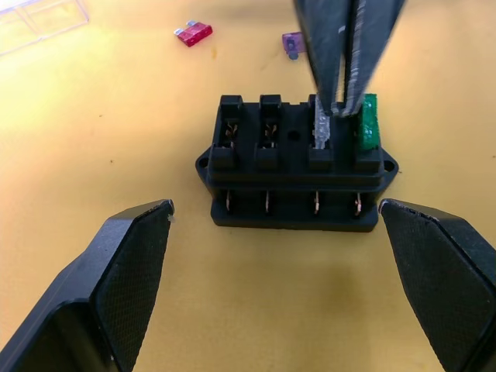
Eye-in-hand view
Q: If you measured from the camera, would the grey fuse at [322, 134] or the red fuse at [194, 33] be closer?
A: the grey fuse
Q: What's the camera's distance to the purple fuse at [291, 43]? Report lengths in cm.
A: 16.7cm
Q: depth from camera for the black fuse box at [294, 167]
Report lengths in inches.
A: 4.1in
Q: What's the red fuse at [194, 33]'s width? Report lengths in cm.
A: 1.8cm
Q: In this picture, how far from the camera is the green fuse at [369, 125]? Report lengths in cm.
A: 9.9cm
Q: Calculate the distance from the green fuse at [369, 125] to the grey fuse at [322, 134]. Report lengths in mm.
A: 15mm
